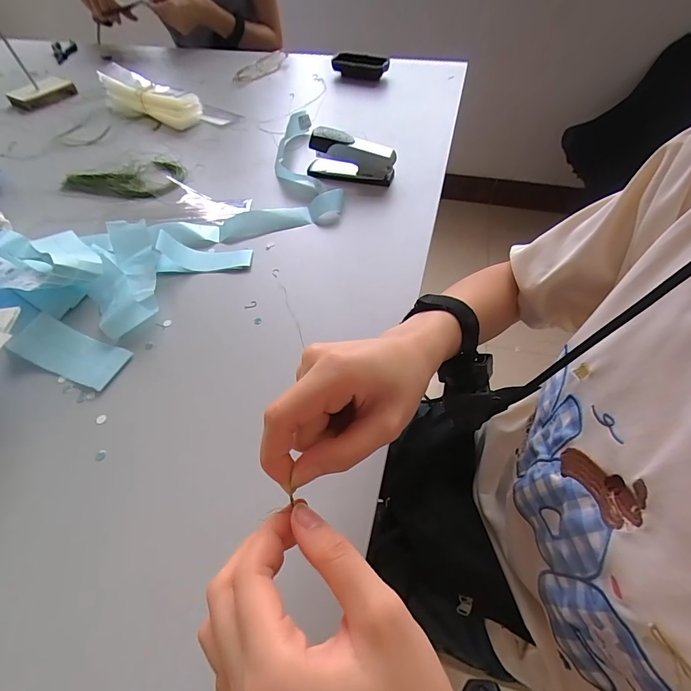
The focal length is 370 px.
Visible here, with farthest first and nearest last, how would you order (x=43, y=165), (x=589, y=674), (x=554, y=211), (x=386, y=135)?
(x=554, y=211) → (x=386, y=135) → (x=43, y=165) → (x=589, y=674)

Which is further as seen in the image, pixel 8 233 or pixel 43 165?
pixel 43 165

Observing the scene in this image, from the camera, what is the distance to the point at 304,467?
6.85 inches

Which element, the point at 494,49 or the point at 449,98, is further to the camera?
the point at 494,49

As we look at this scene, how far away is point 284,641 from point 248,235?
1.376 feet

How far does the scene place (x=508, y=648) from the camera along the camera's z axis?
371 millimetres

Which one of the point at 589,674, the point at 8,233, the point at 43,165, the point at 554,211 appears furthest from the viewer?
the point at 554,211

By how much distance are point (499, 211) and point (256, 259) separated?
1483 millimetres

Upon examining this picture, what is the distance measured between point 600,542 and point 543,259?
208 mm

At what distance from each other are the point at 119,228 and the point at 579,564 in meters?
0.533

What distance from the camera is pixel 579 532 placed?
0.225 meters

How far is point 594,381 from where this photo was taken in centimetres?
23.4

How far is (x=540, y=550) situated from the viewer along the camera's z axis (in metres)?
0.278

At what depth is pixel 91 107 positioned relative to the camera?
69.2cm

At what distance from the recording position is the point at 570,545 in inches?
9.32

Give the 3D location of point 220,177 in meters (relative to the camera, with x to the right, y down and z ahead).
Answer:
(-0.185, -0.248, 0.548)

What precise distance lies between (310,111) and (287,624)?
0.768 meters

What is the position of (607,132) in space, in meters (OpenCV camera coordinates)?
(0.931, -0.760, 1.320)

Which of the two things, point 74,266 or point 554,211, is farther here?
point 554,211

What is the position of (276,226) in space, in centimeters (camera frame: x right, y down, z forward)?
(-8.8, -15.0, 46.8)

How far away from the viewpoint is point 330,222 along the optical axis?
47.5 centimetres

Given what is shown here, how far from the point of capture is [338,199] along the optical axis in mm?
479

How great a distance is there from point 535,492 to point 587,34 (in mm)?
1561
